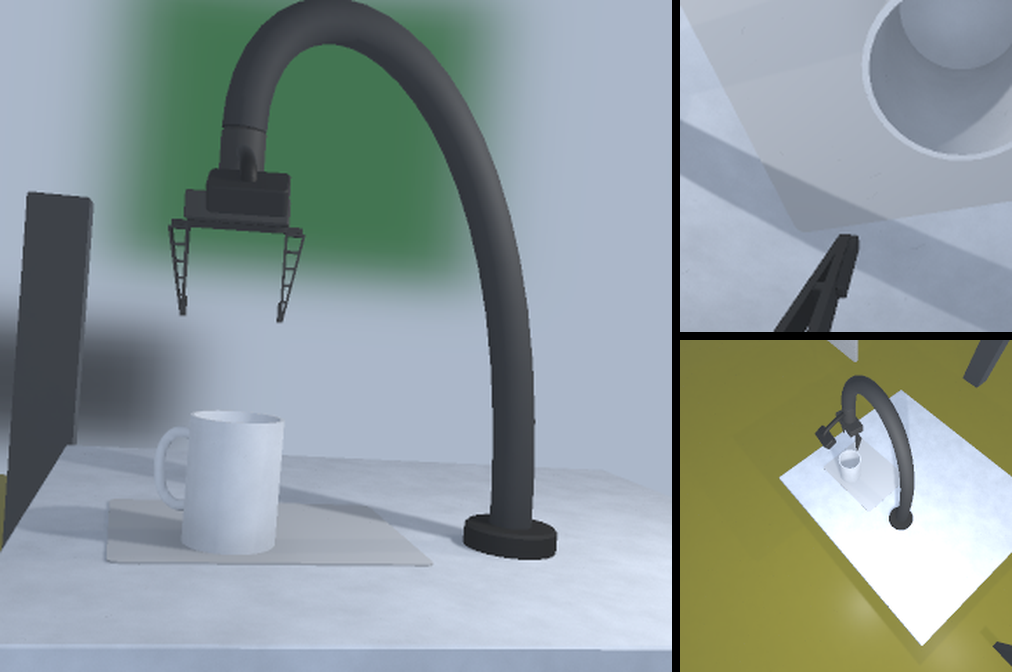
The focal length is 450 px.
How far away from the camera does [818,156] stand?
0.361m

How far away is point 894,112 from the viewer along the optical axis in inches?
8.35

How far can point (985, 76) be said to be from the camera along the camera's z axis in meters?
0.270

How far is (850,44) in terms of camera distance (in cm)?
30.5

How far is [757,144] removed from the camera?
36.7 centimetres

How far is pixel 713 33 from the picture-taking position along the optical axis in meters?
0.324

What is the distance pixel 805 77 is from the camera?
326 millimetres

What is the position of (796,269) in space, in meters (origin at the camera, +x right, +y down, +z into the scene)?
(-0.042, 0.095, 0.441)

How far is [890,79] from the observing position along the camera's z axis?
0.227m

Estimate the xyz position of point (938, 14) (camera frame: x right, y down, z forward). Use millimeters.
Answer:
(58, -96, 276)

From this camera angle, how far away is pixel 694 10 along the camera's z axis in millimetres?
318
